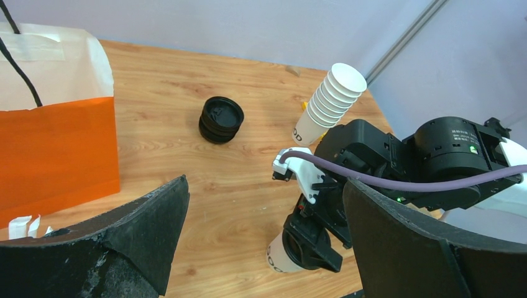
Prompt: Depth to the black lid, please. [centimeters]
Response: 61.0 centimeters

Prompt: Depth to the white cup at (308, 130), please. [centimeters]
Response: 68.4 centimeters

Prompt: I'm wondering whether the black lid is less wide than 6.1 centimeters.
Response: no

